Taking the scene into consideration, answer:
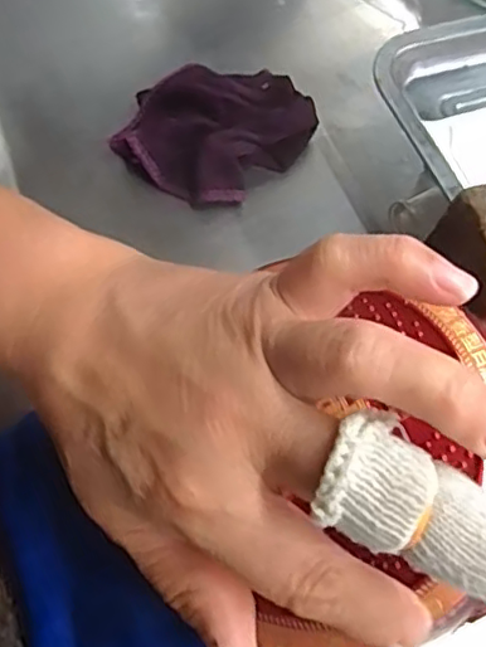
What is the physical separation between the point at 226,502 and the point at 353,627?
0.163 feet

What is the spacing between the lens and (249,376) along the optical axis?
7.31 inches

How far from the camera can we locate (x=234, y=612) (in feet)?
0.66

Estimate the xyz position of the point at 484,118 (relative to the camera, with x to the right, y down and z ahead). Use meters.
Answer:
(0.143, -0.121, 0.399)

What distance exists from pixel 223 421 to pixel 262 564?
0.04 metres

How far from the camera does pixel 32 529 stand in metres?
0.28

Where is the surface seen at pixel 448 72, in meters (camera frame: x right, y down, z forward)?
(0.124, -0.152, 0.407)

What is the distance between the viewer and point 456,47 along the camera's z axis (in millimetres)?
406

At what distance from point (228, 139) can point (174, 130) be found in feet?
0.12

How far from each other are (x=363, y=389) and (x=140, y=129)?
0.31 m

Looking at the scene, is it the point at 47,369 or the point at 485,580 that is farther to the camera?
the point at 47,369

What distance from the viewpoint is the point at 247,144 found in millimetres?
415

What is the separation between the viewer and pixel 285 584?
188 mm

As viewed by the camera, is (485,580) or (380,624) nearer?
(485,580)

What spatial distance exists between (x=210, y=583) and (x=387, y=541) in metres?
0.06

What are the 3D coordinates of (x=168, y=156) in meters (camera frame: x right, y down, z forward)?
(-0.045, -0.103, 0.430)

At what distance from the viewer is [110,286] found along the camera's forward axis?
0.22 meters

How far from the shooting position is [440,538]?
0.17 meters

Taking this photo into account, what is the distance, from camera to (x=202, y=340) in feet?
0.65
